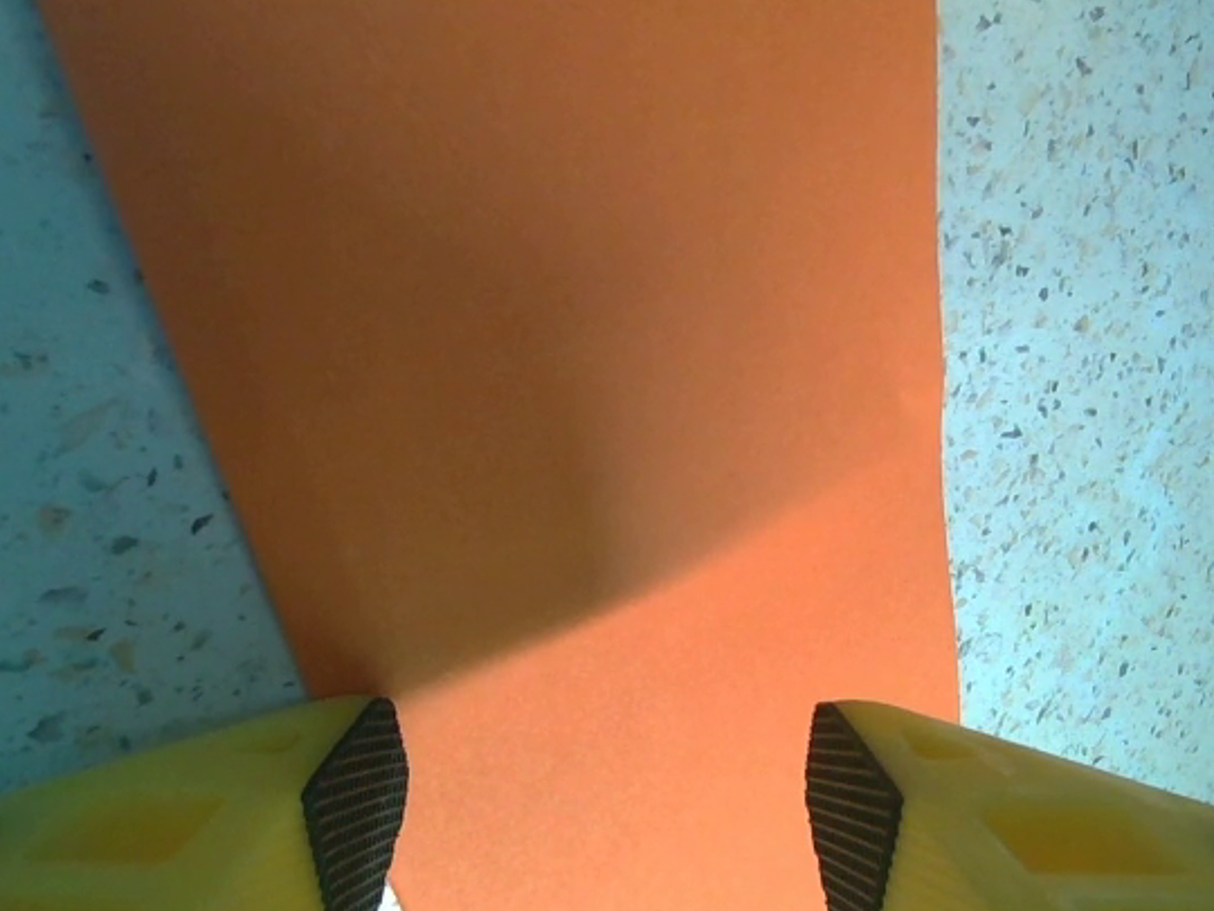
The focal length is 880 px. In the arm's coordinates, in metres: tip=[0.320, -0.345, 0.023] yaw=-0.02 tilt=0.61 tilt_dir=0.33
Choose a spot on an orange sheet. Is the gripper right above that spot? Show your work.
Orange sheet: at (522, 187)
Spot straight below the gripper: (544, 684)
Offset right in the image ≈ -0.001 m
Offset up in the image ≈ 0.057 m
Image right, in the arm's axes = (cos(yaw), sin(yaw)) = (cos(-0.02), sin(-0.02)) = (1.000, -0.020)
Image up, in the arm's axes = (-sin(yaw), cos(yaw)) = (0.020, 1.000)
Move = offset right · image right + offset up · image up = -0.001 · (1.000, -0.020) + 0.057 · (0.020, 1.000) = (0.000, 0.057) m
New position = tip + move = (0.320, -0.345) + (0.000, 0.057) = (0.320, -0.288) m
Distance to move = √(0.000² + 0.057²) = 0.057 m
Lined up (within 0.02 m)? 0.057 ≥ 0.02, so no
